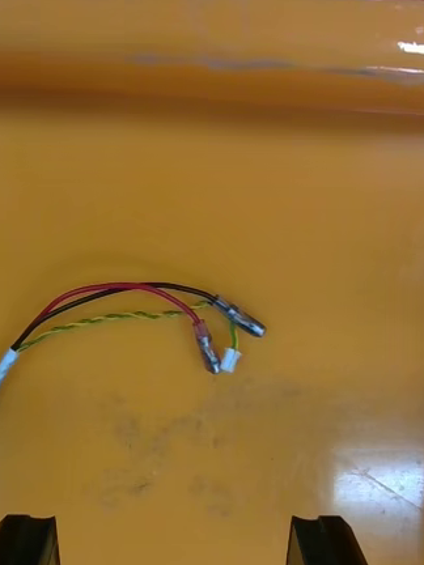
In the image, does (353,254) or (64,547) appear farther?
(64,547)

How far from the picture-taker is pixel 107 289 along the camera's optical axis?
0.613 ft

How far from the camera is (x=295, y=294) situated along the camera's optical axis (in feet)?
0.647

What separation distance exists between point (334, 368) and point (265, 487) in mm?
61

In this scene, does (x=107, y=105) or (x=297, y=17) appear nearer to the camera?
(x=297, y=17)

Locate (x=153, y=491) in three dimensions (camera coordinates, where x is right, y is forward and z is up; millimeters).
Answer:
(-25, 217, -88)

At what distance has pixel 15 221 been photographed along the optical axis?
6.99 inches

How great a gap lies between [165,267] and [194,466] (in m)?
0.087

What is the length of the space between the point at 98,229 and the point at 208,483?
117 millimetres

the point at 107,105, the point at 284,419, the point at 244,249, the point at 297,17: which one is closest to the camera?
the point at 297,17

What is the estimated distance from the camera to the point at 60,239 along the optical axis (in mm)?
181

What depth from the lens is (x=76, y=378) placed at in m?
0.198

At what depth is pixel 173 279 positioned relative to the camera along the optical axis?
0.190m

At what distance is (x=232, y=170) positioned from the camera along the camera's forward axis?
0.181 m

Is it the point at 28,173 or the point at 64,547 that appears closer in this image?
the point at 28,173

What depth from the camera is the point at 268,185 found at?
18.4cm

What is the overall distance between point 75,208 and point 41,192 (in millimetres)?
13

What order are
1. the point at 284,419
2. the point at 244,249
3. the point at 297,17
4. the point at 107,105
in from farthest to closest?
the point at 284,419 > the point at 244,249 > the point at 107,105 > the point at 297,17

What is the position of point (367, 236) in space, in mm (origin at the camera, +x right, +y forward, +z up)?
(57, 194, 17)

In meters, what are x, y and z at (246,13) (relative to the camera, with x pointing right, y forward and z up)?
(0.007, 0.109, 0.057)

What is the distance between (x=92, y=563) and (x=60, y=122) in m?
0.187

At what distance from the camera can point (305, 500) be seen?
226mm

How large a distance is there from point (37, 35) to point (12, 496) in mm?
183
